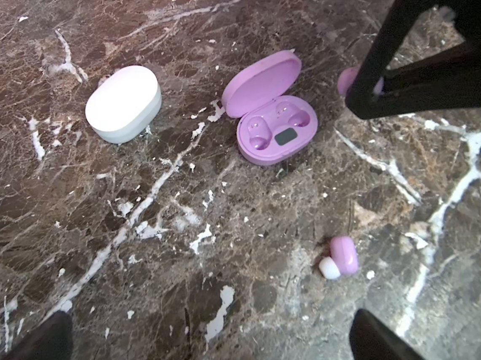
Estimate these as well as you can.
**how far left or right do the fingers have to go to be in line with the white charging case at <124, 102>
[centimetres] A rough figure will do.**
Left 6 centimetres

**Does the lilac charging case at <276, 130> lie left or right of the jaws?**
Right

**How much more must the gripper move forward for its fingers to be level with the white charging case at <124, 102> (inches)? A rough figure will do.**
6 inches

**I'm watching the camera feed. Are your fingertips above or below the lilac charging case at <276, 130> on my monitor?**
Below

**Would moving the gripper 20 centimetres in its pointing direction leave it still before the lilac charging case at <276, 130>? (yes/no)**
No

